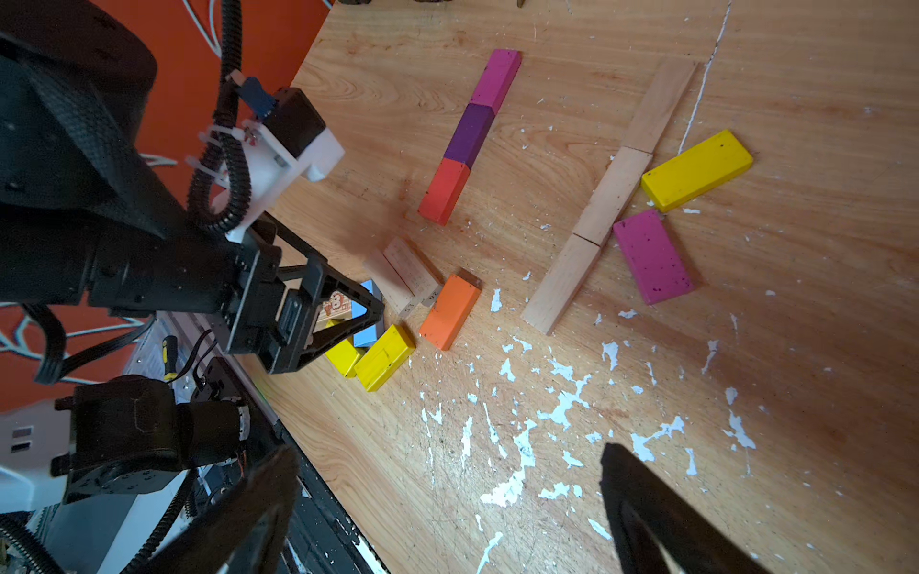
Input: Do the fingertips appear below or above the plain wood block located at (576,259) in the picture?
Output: below
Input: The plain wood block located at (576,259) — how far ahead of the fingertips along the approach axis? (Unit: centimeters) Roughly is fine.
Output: approx. 17 cm
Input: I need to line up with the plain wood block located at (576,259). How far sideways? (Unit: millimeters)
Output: right: 96 mm
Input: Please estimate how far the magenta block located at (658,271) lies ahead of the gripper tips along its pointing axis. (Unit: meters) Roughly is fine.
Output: approx. 0.14 m
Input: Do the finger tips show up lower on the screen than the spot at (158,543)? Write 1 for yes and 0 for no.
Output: 0
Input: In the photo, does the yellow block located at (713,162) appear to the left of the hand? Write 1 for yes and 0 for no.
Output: 0
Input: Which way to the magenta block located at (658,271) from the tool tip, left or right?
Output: right
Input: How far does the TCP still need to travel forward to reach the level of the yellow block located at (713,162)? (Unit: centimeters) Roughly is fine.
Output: approx. 18 cm
